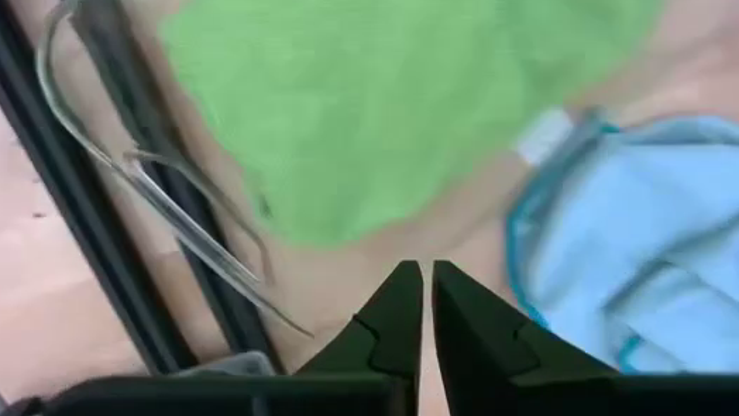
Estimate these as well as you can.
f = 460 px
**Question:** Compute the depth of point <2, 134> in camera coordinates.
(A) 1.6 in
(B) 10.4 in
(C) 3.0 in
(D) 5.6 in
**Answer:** B

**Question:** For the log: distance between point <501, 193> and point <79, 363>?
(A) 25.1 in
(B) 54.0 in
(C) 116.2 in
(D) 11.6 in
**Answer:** D

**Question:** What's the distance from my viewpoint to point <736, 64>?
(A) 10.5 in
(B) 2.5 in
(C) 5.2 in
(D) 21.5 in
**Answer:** A

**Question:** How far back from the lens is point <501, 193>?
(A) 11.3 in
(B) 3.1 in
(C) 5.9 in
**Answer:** A

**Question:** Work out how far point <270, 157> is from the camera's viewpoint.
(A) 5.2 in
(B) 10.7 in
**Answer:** B

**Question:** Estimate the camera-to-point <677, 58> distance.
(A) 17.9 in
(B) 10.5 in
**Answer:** B

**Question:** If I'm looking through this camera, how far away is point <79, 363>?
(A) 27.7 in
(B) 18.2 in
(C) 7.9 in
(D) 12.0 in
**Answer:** D

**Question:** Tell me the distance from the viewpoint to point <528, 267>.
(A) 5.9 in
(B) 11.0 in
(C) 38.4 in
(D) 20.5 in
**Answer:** B

